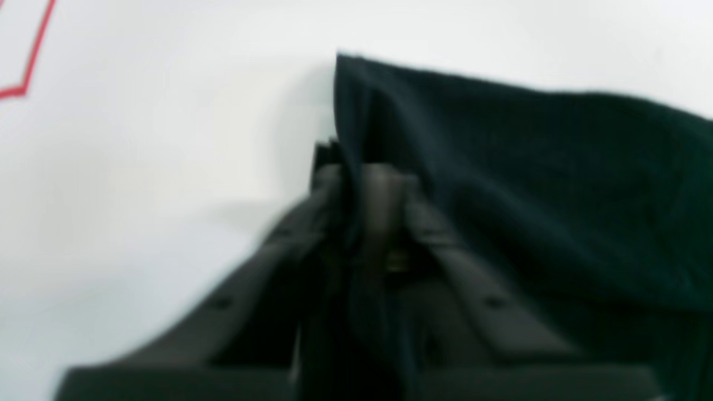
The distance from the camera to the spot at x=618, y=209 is 0.158 metres.
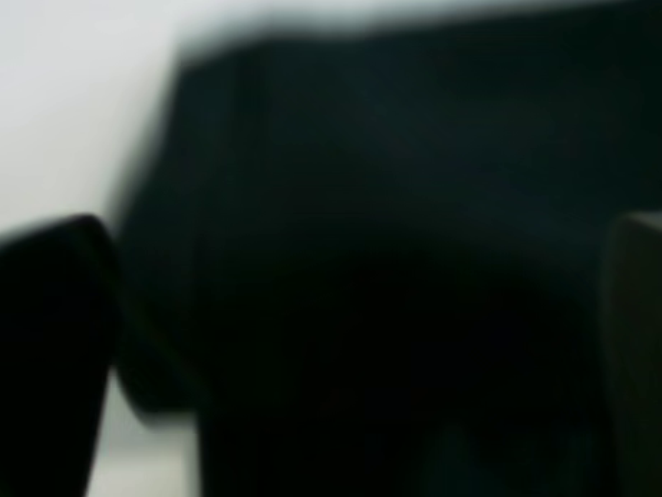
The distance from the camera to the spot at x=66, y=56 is 0.230 metres.
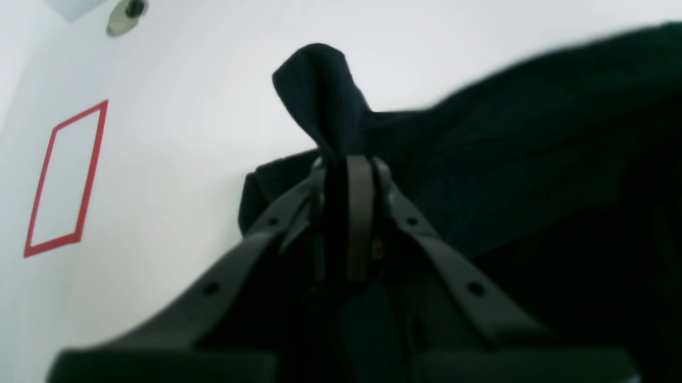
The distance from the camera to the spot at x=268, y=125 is 0.238 metres.
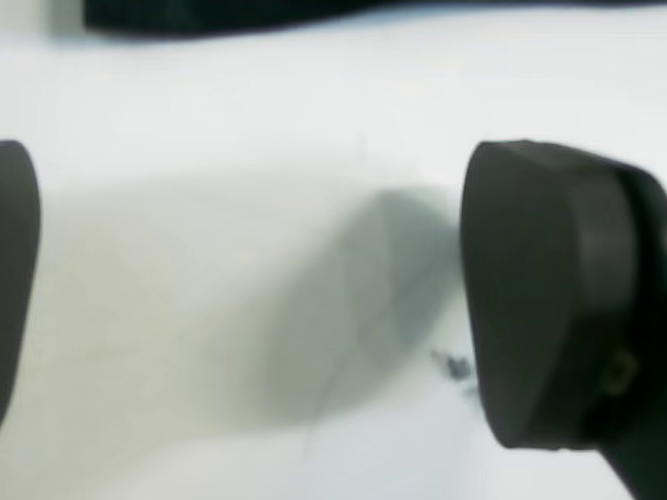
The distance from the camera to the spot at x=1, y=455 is 0.115 metres.
